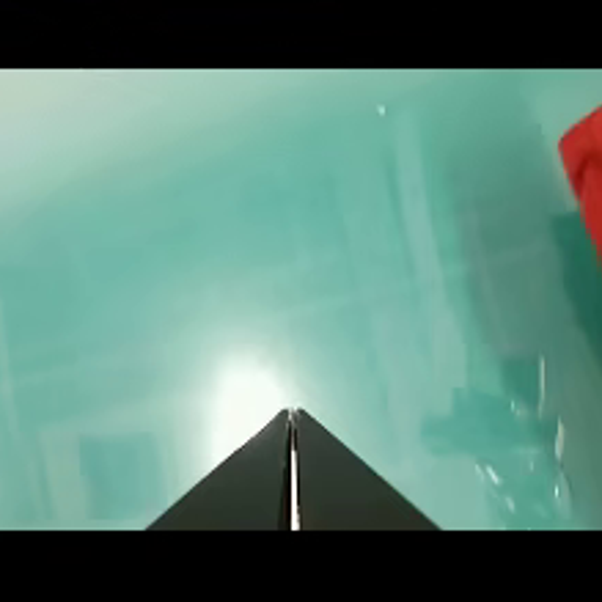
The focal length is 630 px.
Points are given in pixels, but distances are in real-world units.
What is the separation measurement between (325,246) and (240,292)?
6.3cm

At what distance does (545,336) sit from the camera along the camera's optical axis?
358 mm

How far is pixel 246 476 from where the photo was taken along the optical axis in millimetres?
122

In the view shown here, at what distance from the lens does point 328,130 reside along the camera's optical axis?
1.338 feet

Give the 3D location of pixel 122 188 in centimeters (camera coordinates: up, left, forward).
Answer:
(8.0, 12.6, 44.2)

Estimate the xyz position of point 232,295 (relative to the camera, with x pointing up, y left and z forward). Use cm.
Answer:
(0.4, 4.5, 41.0)

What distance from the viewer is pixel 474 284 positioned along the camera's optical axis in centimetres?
37.2

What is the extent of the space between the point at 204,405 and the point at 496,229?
20.9cm

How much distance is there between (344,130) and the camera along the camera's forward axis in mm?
405

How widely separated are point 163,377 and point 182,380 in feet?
0.05

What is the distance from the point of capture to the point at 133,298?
16.90 inches

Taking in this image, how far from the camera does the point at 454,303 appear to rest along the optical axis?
373 mm

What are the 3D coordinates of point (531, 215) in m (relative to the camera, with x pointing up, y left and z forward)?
(0.048, -0.130, 0.369)

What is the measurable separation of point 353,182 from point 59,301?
0.734ft

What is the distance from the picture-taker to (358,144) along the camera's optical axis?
1.317 ft

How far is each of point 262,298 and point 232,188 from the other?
78 mm

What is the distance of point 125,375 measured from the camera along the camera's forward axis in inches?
16.72

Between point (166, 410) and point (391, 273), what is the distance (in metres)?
0.17
